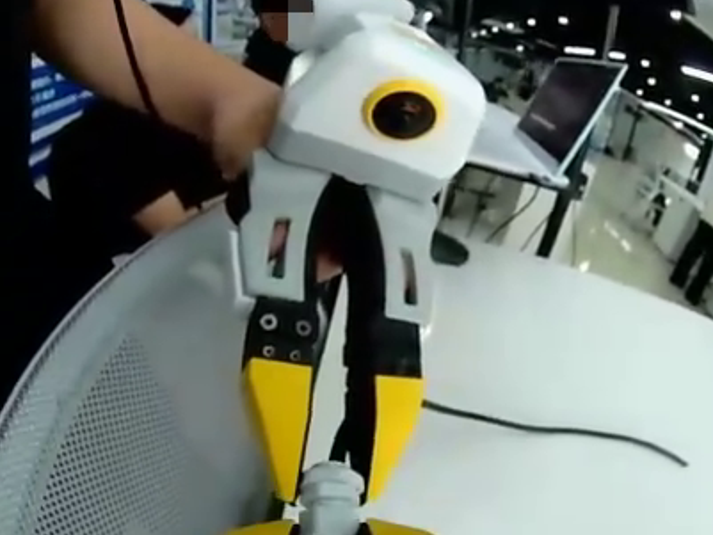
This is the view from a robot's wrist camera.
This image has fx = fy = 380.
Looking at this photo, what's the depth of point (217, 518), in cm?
Around 20.8 cm.
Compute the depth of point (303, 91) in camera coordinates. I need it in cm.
The depth is 12.2 cm.
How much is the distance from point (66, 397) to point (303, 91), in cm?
That's roughly 18.2 cm.
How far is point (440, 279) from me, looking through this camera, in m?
0.513 m from the camera.
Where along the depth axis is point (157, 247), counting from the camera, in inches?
Somewhere near 9.2 in.
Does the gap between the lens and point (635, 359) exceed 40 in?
no
